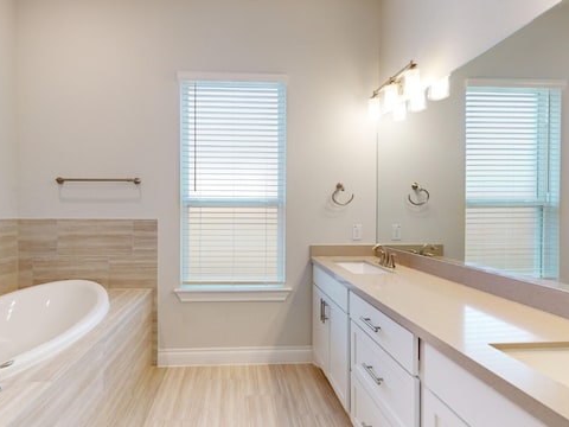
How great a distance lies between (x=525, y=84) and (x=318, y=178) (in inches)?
56.6

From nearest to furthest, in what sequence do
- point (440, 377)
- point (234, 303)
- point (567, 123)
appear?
point (440, 377)
point (567, 123)
point (234, 303)

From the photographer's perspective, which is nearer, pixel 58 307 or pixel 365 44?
pixel 58 307

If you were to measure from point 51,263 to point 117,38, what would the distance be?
1.78 m

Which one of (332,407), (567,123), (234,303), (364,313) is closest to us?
(567,123)

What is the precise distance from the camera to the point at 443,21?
6.88ft

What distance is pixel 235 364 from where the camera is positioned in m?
2.61

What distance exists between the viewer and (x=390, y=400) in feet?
4.73

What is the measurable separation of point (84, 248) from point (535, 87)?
2.80m

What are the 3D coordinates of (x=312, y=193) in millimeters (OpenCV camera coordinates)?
(206, -153, 2739)

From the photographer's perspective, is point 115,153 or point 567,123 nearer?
point 567,123

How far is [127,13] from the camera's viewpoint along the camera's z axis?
8.14ft

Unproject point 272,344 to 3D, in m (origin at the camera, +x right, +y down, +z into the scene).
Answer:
(-0.11, 1.02, 2.69)

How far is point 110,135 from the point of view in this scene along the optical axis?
248cm

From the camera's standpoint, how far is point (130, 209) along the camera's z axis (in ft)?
8.25

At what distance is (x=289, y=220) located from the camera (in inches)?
107

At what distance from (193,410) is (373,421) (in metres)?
1.06

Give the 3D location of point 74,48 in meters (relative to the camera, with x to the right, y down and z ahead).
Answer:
(-1.58, -1.24, 2.43)

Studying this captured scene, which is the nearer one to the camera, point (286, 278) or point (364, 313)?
point (364, 313)

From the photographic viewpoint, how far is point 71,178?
7.97ft

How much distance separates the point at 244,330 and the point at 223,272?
481 mm

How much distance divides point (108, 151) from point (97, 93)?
44 centimetres

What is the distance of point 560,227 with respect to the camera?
4.70ft
